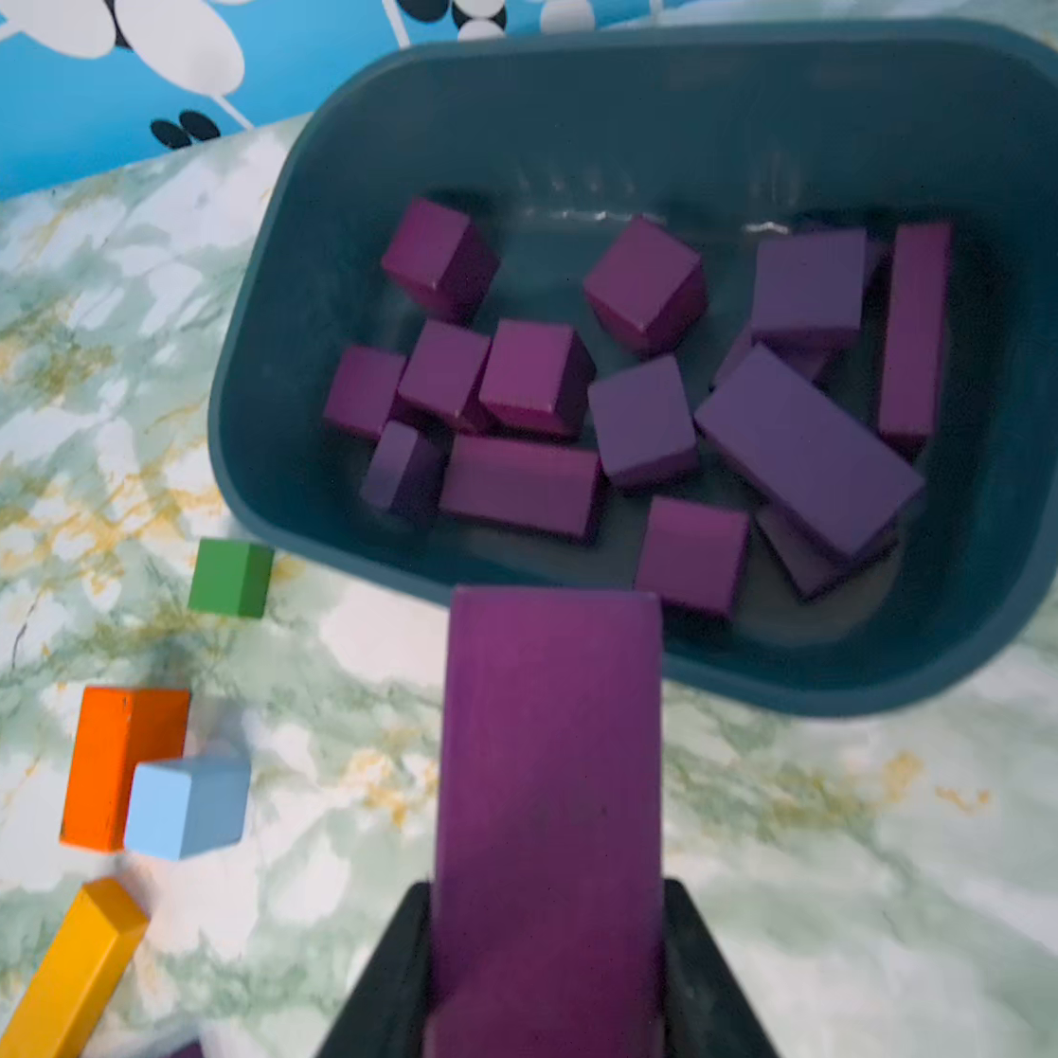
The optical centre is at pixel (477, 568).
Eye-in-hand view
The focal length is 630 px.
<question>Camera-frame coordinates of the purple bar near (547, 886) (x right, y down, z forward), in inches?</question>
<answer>(0.1, 1.5, 3.2)</answer>
